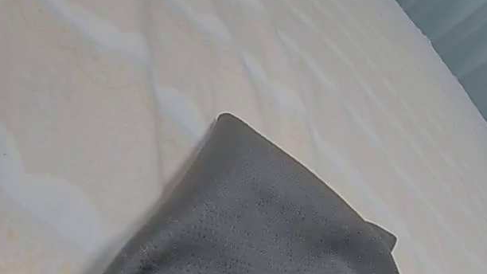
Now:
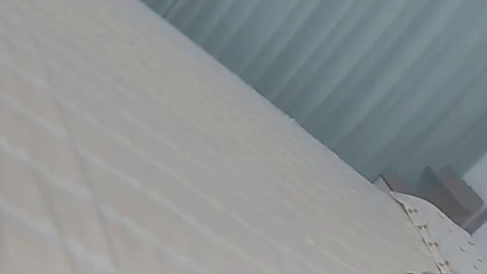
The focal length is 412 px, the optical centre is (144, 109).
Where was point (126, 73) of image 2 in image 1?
out of view
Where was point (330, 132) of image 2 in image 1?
[452, 65]
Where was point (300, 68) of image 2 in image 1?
out of view
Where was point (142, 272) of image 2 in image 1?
[330, 130]
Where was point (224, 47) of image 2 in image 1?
out of view
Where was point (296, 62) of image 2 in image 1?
out of view
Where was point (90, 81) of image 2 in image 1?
out of view
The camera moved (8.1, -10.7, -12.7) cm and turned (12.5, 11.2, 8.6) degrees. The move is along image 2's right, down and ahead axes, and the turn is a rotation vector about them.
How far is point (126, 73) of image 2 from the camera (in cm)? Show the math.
Match in image 1: out of view, so can't triangulate
Depth: about 80.3 cm
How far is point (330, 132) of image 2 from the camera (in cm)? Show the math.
Match in image 1: (452, 65)
Lens distortion: too large to triangulate
Depth: about 179.8 cm
